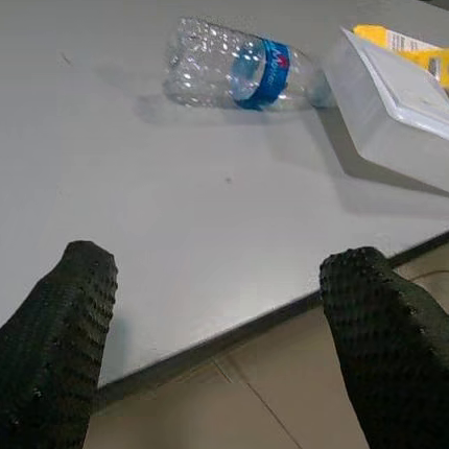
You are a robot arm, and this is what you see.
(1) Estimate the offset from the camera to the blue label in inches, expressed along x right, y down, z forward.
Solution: (2.5, -4.3, 12.7)
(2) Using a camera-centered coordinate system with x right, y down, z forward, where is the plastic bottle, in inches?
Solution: (0.9, -4.6, 12.3)
